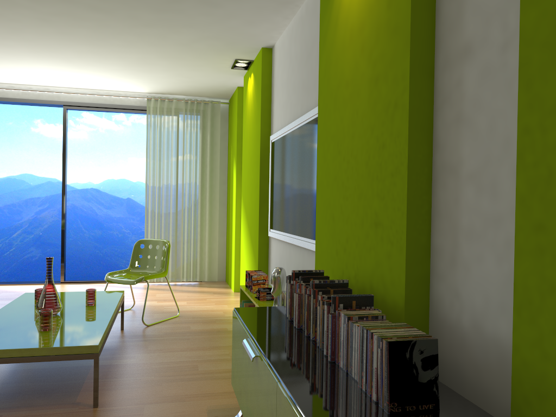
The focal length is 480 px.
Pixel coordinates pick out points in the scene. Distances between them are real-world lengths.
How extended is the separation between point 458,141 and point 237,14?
8.86 ft

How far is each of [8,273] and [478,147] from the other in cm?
1252

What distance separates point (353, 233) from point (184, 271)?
489 centimetres

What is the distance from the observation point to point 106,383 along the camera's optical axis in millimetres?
3016

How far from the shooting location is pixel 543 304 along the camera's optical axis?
3.71 ft

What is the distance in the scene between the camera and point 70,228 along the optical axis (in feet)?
40.3

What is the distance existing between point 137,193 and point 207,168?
6.46 m

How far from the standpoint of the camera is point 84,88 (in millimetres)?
6431

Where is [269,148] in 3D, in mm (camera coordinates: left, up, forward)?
(86, 576, 4623)

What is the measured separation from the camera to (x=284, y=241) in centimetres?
404

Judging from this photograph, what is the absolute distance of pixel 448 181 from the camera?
5.58 feet

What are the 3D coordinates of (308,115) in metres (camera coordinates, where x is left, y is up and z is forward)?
(-0.21, 0.64, 3.30)

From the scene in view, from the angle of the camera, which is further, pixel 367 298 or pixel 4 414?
pixel 4 414

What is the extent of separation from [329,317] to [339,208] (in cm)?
86

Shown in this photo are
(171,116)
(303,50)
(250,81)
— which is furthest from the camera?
(171,116)

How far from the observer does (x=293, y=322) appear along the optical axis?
228 cm

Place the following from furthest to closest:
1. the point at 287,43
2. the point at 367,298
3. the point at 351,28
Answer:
the point at 287,43 > the point at 351,28 > the point at 367,298

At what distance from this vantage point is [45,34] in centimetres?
435

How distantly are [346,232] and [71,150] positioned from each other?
11453mm

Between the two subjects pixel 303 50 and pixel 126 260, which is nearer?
pixel 303 50

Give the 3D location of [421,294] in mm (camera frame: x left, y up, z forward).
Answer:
(-535, -322, 1800)

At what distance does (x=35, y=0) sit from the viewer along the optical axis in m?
3.62

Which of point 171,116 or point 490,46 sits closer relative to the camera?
point 490,46
